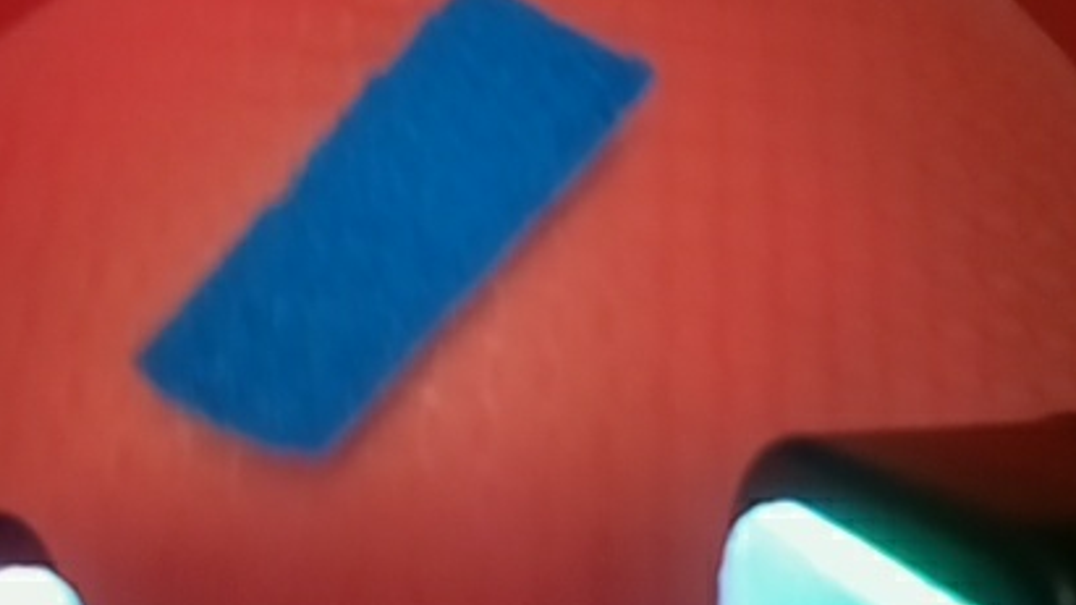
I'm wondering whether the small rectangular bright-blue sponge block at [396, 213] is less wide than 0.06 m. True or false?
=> true
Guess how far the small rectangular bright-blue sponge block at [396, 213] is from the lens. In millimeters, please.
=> 117 mm
